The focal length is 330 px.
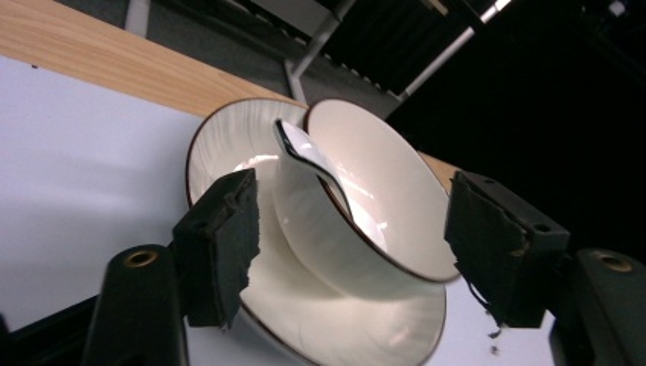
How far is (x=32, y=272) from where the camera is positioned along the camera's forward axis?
0.115m

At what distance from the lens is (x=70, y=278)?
0.121 m

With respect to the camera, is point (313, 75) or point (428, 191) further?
point (313, 75)

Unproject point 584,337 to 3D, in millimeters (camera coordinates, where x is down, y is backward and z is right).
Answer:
(29, -61, 49)

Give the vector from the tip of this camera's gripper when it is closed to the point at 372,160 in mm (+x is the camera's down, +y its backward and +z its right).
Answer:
(-22, -98, 22)

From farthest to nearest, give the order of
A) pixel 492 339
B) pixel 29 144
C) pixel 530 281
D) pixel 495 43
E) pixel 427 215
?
pixel 495 43 → pixel 492 339 → pixel 427 215 → pixel 29 144 → pixel 530 281

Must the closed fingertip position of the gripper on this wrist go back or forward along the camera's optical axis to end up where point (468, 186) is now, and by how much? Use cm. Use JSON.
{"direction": "back", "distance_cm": 1.9}

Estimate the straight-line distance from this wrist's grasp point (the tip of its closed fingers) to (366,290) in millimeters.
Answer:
53

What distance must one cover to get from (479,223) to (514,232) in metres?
0.014

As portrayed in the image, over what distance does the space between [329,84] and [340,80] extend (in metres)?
0.208

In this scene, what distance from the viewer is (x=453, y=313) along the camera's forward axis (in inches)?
10.46

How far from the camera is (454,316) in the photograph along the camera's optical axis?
0.265m

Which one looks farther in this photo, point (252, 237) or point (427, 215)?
point (427, 215)

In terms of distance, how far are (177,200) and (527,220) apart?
0.509 feet

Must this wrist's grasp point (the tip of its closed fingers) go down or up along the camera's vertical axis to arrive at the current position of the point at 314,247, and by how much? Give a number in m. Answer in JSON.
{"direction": "down", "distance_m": 0.021}

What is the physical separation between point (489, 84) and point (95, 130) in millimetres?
1387

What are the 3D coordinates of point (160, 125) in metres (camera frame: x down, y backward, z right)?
(-0.034, -0.194, -0.095)

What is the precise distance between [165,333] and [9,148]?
14.1 centimetres

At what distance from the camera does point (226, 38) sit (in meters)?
1.609

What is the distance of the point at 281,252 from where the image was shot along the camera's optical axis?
18.0cm

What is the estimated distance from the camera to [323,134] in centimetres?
18.6

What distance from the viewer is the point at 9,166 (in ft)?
0.428

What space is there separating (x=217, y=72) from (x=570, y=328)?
30.6 cm

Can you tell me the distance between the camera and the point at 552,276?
73mm

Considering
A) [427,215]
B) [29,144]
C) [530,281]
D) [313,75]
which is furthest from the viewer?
[313,75]

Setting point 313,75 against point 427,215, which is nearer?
point 427,215

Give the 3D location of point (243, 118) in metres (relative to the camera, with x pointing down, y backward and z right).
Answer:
(-0.040, -0.205, -0.050)
